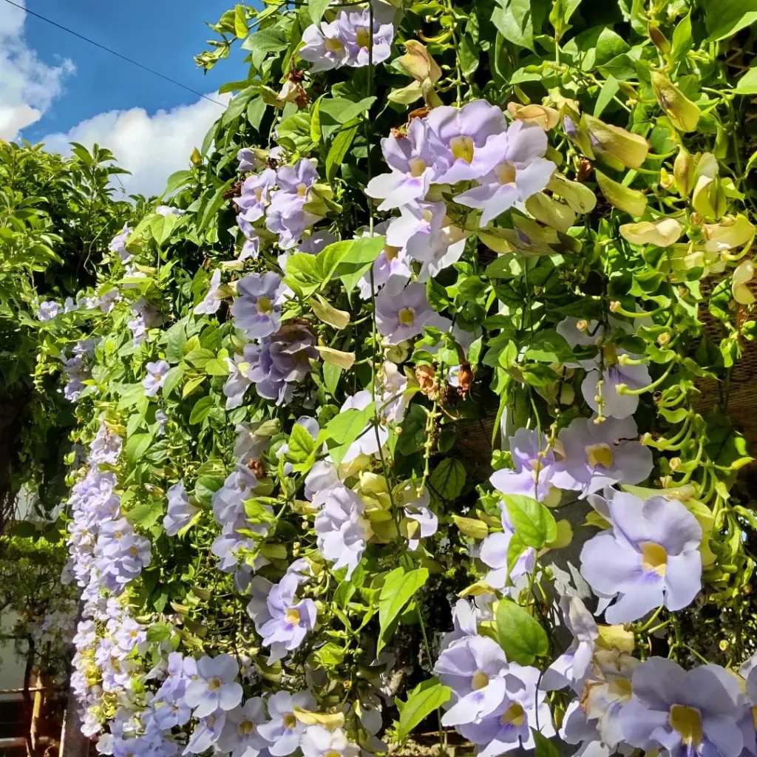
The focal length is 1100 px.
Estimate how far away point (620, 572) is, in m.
0.627
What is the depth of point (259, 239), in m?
1.078
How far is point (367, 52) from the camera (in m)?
0.921
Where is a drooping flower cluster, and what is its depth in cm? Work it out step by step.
Location: (347, 41)
Edges: (297, 52), (393, 32)
Apparent size = √((393 - 297)² + (52 - 32)²) = 98 px
Physical size ≈ 8.2 cm
Depth = focal length × physical size / apparent size = 1100 × 8.2 / 98 = 92.0 cm
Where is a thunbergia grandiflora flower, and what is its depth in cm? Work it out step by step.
Location: (644, 557)
Edges: (609, 621), (676, 500)
Apparent size = √((676 - 609)² + (621 - 500)²) = 138 px
Physical size ≈ 7.8 cm
Depth = focal length × physical size / apparent size = 1100 × 7.8 / 138 = 62.2 cm
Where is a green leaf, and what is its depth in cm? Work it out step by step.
Location: (397, 599)
Edges: (376, 653), (415, 568)
Apparent size = √((415 - 376)² + (653 - 568)²) = 94 px
Physical size ≈ 6.7 cm
Depth = focal length × physical size / apparent size = 1100 × 6.7 / 94 = 78.4 cm
